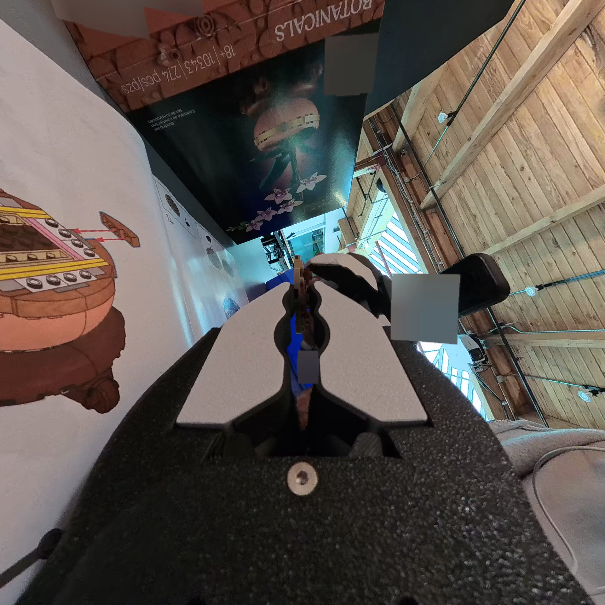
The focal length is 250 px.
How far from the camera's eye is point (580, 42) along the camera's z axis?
6.565 ft

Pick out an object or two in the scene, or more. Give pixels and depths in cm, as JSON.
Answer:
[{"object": "round tan lego disc", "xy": [299, 296], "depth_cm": 13.4}]

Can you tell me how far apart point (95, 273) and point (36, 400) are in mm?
46

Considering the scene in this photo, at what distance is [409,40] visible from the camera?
362 millimetres

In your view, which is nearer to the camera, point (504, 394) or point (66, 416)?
point (66, 416)

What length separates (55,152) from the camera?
0.310 ft

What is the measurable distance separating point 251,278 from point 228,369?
0.37 metres

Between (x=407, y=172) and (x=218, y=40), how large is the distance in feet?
17.82

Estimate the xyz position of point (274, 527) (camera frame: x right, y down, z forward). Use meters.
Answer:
(-0.005, 0.039, 0.043)

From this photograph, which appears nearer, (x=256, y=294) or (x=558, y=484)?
(x=558, y=484)

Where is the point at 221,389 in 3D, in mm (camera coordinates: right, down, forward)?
(-23, 25, 72)

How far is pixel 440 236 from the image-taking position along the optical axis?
14.682ft

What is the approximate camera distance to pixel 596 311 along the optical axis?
253.5 cm

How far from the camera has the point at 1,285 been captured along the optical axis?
65 mm

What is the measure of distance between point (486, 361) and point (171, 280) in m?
4.48

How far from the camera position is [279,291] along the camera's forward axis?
4.63 inches

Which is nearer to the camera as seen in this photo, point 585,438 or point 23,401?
point 23,401

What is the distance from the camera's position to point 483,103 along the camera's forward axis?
297.6 centimetres
